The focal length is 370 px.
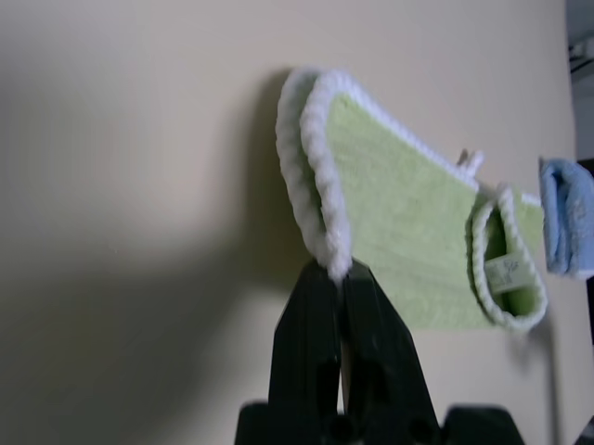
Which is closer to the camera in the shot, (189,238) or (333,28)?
(189,238)

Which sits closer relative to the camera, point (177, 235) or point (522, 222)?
point (177, 235)

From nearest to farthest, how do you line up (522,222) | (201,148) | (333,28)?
(201,148) → (333,28) → (522,222)

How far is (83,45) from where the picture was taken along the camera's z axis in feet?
0.431

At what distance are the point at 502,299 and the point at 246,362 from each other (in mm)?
244

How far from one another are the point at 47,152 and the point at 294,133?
0.280 ft

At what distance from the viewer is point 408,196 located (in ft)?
0.704

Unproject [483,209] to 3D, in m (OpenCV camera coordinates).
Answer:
(0.147, -0.013, 0.287)

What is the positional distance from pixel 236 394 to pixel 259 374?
14 millimetres

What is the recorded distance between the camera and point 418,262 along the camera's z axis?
22.0 cm

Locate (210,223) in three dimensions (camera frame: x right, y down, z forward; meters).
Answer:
(-0.038, -0.001, 0.160)

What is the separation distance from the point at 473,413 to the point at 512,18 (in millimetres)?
619

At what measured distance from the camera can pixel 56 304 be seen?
0.120 metres

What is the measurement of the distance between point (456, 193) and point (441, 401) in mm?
162

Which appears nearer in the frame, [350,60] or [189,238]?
[189,238]

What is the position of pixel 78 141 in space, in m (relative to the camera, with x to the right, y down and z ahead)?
(-0.077, -0.030, 0.128)

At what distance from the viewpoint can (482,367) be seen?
0.338 m

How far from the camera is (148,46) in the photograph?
147mm

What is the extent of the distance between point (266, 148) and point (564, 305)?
1.954 ft

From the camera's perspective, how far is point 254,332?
17.2 centimetres

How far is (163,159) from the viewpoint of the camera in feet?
0.487

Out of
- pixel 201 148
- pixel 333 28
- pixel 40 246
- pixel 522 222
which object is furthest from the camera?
pixel 522 222

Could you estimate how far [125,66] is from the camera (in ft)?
0.462
